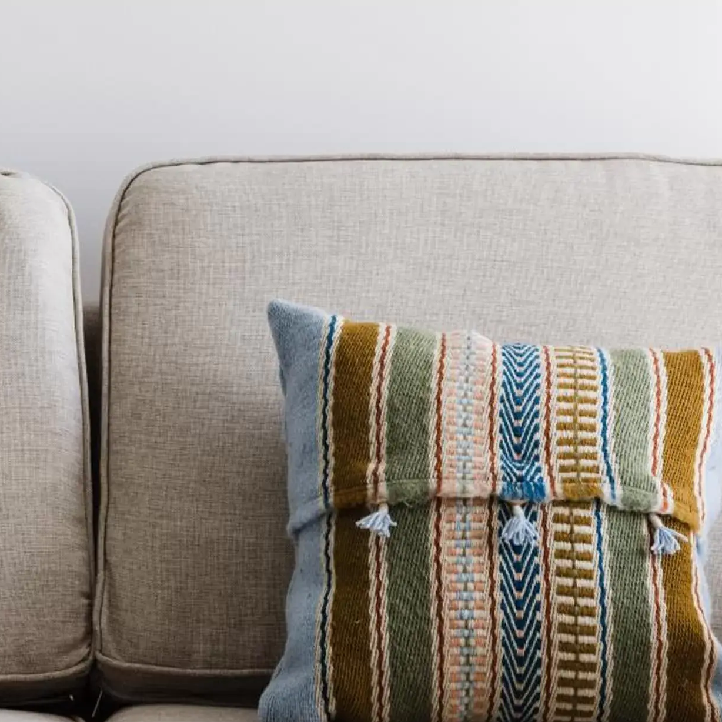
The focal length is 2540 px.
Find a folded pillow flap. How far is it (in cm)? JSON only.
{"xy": [521, 419], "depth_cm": 239.2}
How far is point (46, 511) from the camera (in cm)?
257.3
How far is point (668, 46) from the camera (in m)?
3.03
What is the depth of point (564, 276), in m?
2.65
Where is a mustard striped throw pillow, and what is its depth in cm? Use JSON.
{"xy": [507, 535], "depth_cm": 235.7}
